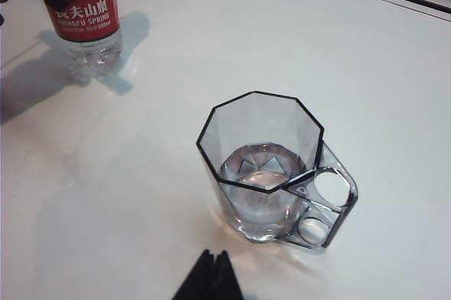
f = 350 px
[request] The bottle located at [87, 26], left or right of the fingertips, and how much (centimeters)? Reply in plain English.
[reply] The lateral shift required before the jaws line up with the bottle located at [87, 26] is 15.0 centimetres left.
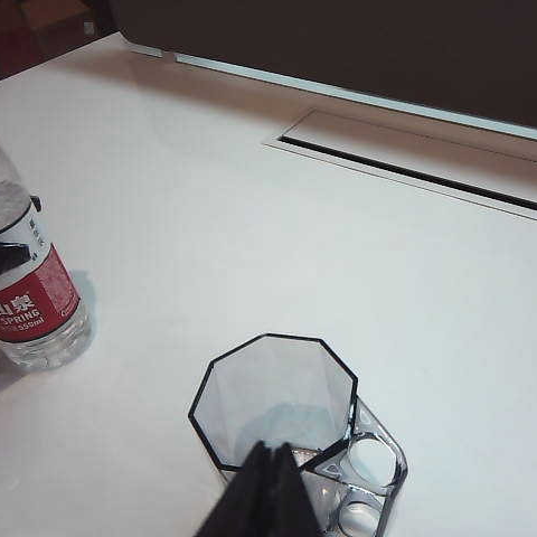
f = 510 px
[request] The bottle located at [15, 279], left or right of the fingertips, and how much (centimeters)? Reply in plain English.
[reply] The lateral shift required before the jaws line up with the bottle located at [15, 279] is 18.6 centimetres left.
